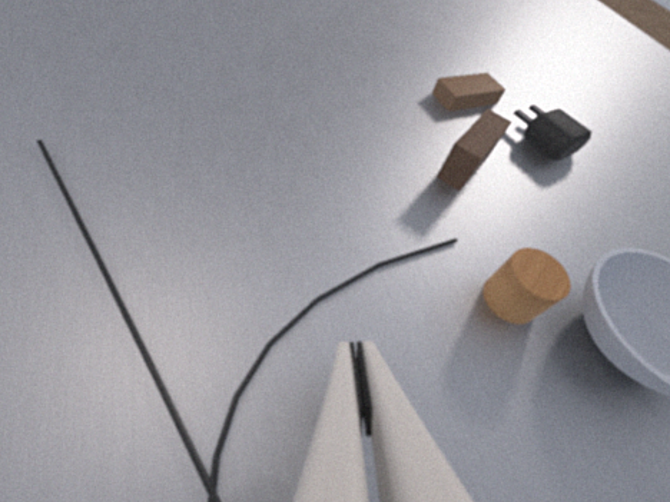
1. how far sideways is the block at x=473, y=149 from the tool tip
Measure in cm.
right by 8.5 cm
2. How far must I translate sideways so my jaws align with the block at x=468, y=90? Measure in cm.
right by 11.1 cm
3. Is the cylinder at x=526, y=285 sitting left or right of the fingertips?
right
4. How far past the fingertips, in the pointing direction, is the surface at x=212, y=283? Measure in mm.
43 mm
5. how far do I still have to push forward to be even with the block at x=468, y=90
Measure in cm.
21.2 cm
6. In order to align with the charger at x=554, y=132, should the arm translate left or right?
right
